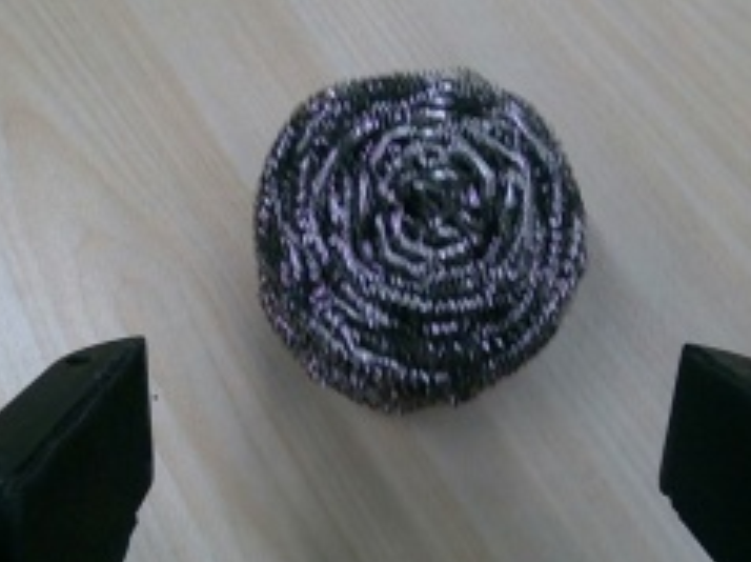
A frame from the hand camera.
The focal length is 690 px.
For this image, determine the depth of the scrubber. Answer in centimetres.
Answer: 11
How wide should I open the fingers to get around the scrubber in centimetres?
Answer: 6
